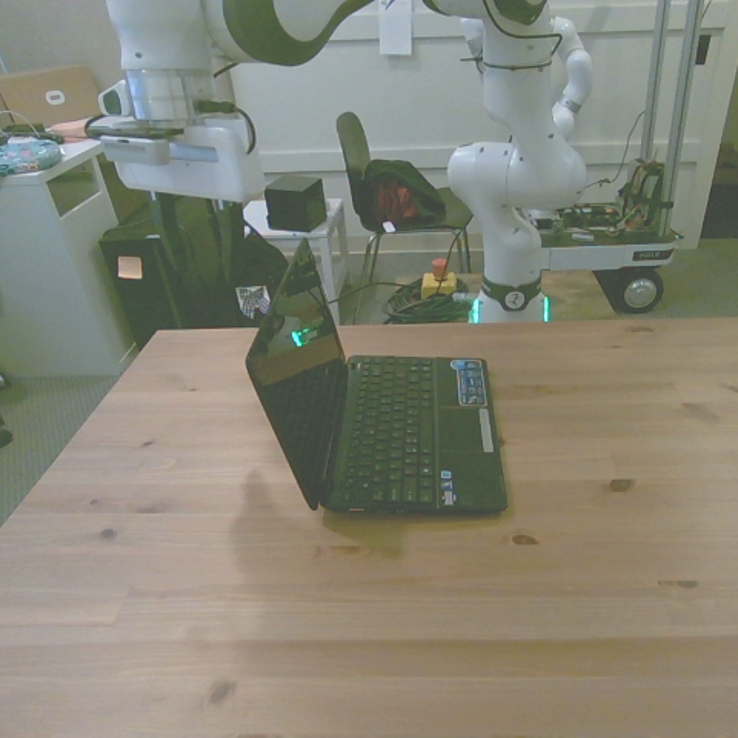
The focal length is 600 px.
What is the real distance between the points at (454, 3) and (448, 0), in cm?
1.1
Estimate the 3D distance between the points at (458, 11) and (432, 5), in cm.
5.1
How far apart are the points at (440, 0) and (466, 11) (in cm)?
4.7
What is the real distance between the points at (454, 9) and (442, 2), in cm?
2.1
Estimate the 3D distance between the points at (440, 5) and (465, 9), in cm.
5.0
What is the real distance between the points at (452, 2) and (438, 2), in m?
0.033
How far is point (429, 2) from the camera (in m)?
0.888
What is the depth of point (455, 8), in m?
0.862
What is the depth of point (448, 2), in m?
0.859
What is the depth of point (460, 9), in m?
0.859
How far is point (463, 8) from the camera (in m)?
0.851
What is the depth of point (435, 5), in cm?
88.7
